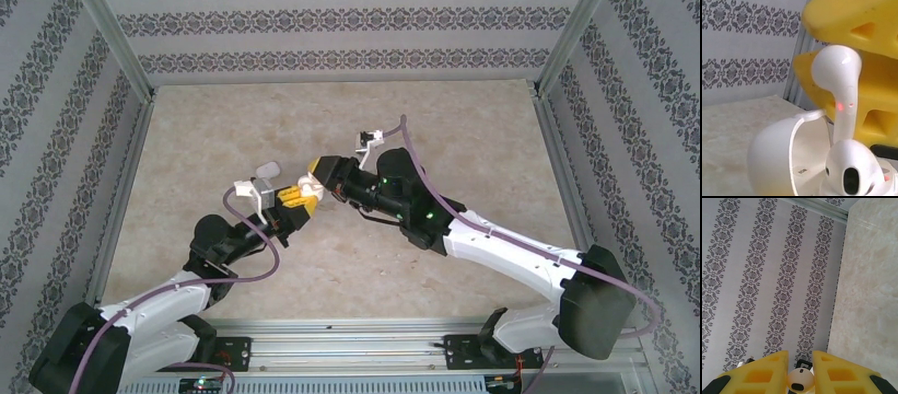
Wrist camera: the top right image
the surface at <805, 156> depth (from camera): 9.1 cm
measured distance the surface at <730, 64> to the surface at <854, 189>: 73.7 cm
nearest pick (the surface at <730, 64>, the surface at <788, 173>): The surface at <788, 173>
